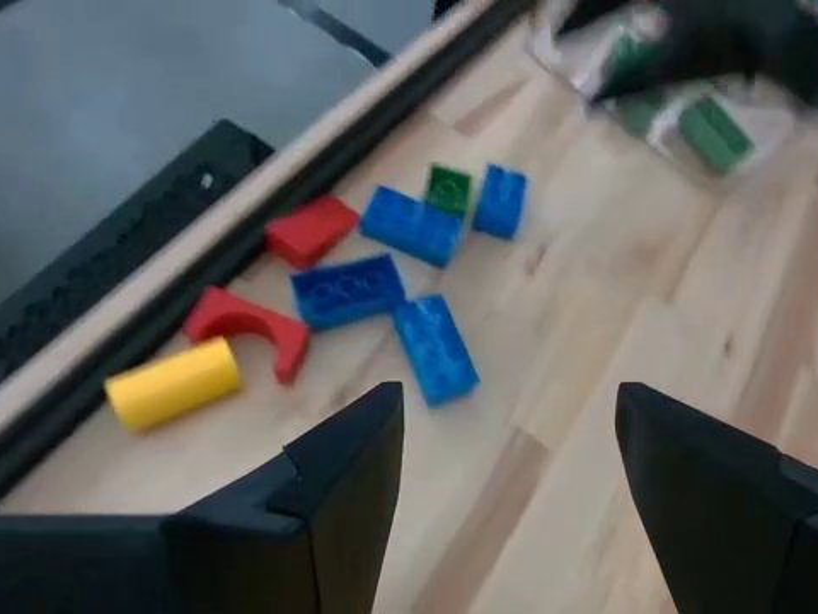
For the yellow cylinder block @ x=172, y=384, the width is 2.9 centimeters.
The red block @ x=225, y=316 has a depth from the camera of 30.5 centimeters.
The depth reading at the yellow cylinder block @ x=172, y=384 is 28.4 centimeters.
